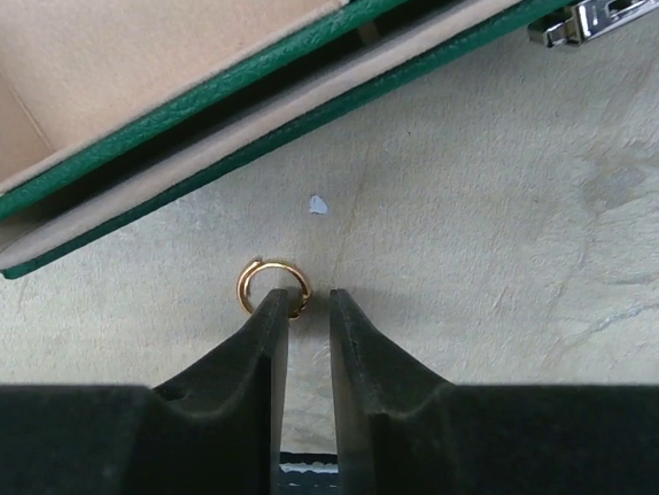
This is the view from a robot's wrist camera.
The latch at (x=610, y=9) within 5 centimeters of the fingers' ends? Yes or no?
no

